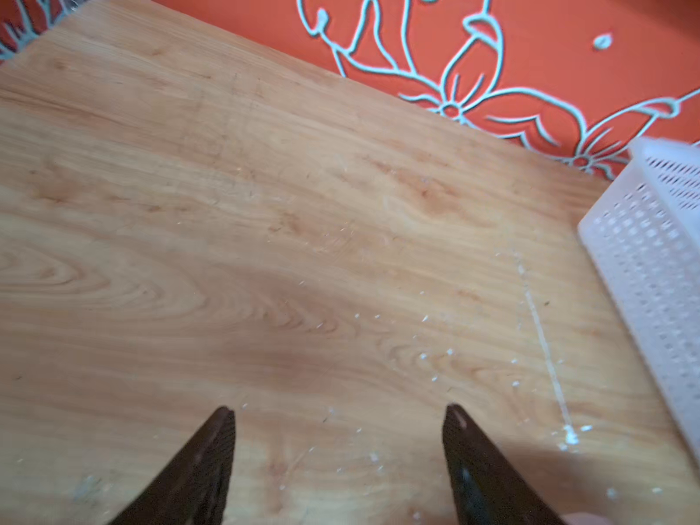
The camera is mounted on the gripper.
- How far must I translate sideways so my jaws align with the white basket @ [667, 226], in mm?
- 304 mm to the right
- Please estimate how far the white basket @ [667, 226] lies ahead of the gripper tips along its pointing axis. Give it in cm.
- 19.0 cm
